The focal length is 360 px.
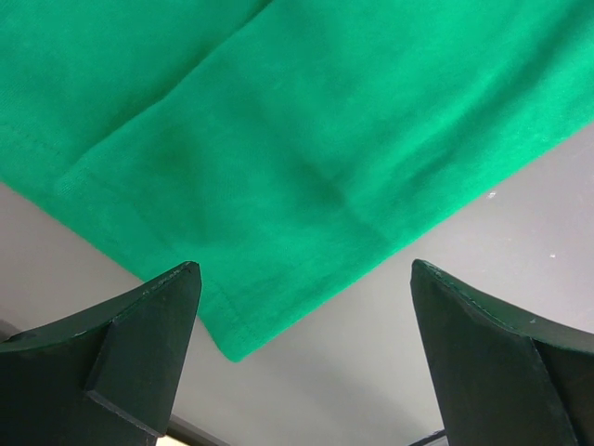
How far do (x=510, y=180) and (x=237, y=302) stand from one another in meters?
0.142

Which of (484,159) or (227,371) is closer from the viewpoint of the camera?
(484,159)

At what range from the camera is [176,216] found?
0.540ft

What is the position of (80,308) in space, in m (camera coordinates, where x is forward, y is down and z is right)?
(0.200, 0.047, -0.123)

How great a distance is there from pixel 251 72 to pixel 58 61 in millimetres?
73

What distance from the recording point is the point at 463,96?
0.137 meters

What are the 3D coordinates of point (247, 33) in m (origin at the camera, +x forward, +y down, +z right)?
(0.128, -0.067, -0.019)

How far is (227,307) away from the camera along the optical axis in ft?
0.613

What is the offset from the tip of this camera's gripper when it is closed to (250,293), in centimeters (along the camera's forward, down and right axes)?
(3.5, 1.6, -2.7)

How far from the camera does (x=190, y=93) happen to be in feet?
0.455

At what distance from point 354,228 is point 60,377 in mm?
124

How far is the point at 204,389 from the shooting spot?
23.4 centimetres

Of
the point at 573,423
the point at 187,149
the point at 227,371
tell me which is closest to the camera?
the point at 573,423

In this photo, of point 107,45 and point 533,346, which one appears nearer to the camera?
point 533,346

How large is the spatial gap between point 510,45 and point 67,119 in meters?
0.172

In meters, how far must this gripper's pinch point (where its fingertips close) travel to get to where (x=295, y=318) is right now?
0.050

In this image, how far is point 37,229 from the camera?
174 millimetres

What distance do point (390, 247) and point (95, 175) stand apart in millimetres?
136

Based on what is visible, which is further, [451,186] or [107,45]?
[451,186]

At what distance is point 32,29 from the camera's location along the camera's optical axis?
0.422 ft

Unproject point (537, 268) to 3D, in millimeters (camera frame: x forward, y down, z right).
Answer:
(184, 23, 121)

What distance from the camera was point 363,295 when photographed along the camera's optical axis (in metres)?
0.193

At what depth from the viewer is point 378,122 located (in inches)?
5.61

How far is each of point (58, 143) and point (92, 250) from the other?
56 millimetres

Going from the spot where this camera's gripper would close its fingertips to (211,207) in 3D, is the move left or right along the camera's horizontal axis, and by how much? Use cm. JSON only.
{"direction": "left", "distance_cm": 4.1}

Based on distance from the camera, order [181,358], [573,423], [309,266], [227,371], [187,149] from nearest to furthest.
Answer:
1. [573,423]
2. [181,358]
3. [187,149]
4. [309,266]
5. [227,371]

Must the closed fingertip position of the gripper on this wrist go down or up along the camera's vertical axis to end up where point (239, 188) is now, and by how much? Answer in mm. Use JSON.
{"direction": "up", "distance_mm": 34}
